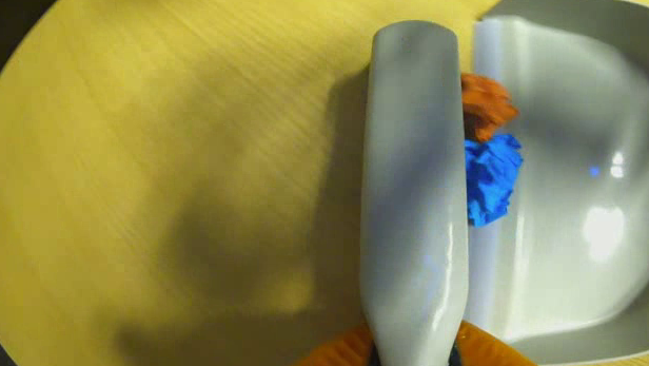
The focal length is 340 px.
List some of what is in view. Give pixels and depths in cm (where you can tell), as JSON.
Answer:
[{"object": "wooden desktop", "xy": [180, 131], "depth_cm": 18.1}, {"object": "small grey broom", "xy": [413, 194], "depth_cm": 10.4}, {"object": "blue scrap", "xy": [491, 176]}]

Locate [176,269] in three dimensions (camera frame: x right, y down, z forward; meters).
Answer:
(-0.088, 0.055, 0.177)

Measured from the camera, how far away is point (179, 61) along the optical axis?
0.617 feet

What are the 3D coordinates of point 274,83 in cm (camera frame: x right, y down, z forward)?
(-2.9, -6.0, 17.6)

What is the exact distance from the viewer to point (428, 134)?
109 mm

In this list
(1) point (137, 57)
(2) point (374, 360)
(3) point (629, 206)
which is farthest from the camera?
(1) point (137, 57)

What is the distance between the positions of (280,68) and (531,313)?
20.8 centimetres

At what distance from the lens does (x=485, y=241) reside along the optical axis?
150mm

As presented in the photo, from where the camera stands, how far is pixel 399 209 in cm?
10.4

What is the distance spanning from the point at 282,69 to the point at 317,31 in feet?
0.108

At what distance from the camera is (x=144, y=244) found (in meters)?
0.180

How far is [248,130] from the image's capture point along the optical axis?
0.176 m

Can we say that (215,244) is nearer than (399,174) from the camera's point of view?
No

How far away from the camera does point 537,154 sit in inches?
6.04

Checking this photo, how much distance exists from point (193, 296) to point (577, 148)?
0.240m

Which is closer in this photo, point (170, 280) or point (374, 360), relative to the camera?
point (374, 360)

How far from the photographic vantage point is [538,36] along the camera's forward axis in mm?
156
